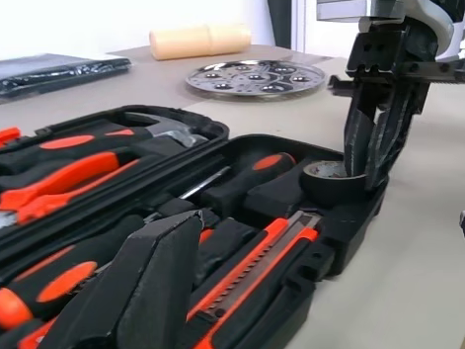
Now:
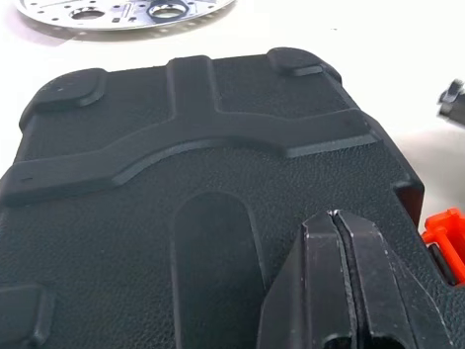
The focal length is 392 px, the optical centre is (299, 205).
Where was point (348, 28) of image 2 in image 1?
hidden
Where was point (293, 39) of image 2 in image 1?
hidden
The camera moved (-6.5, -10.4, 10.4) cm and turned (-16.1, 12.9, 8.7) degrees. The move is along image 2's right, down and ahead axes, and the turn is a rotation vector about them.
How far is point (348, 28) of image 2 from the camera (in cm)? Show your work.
Same point in image 1: hidden, so can't triangulate
Estimated depth ≈ 30.9 cm
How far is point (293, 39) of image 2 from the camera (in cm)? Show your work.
Same point in image 1: hidden, so can't triangulate
Estimated depth ≈ 29.3 cm
